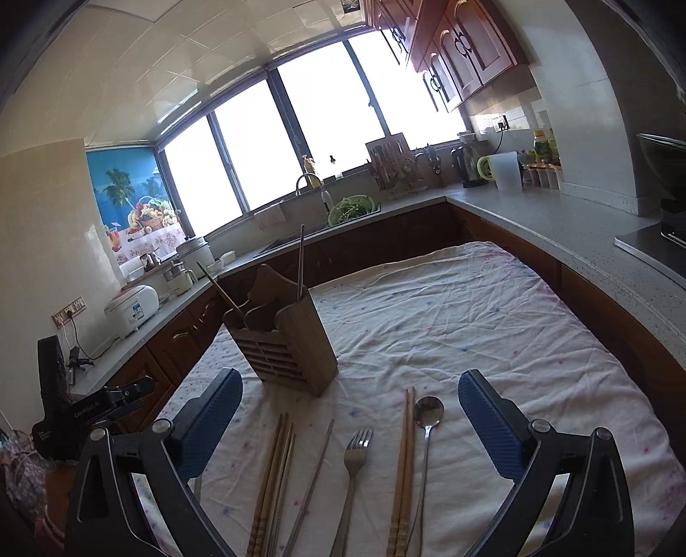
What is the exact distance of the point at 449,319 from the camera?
15.93 inches

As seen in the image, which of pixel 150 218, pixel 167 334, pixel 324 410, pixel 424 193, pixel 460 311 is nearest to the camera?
pixel 324 410

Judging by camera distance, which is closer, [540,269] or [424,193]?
[540,269]

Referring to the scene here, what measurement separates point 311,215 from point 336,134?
0.685 m

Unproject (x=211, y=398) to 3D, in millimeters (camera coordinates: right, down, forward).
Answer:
(-52, 40, 85)

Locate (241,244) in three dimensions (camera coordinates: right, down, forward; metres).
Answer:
(-0.884, -0.413, 2.034)

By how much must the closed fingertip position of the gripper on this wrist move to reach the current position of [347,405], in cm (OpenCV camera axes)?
(-0.2, 10.9, 19.4)

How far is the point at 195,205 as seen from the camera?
2.118 m

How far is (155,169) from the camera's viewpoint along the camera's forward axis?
71.43 inches

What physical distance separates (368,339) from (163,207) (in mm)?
2433

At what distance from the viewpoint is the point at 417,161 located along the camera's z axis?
1.489 metres

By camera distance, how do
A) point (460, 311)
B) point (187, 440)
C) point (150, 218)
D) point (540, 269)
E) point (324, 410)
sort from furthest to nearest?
point (150, 218)
point (540, 269)
point (460, 311)
point (324, 410)
point (187, 440)

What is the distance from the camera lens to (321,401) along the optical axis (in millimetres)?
347

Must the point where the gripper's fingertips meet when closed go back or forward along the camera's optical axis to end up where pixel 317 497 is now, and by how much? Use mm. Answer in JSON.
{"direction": "forward", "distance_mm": 81}

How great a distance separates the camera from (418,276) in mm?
589

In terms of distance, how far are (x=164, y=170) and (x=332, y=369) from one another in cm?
269.3

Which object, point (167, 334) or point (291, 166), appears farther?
point (291, 166)

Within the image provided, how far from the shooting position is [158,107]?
1304mm

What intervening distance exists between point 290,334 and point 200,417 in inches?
9.87

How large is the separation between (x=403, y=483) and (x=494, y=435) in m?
0.182

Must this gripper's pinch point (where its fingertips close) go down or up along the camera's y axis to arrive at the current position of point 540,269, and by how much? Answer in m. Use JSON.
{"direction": "up", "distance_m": 0.091}

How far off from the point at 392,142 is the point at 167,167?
2126mm

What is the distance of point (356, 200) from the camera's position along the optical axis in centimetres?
156.7

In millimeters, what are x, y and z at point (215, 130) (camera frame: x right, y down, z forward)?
(-1180, -1458, 1796)

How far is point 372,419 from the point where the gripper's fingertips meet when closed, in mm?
197

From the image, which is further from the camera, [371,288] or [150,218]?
[150,218]

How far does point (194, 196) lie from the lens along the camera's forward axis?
2.082 m
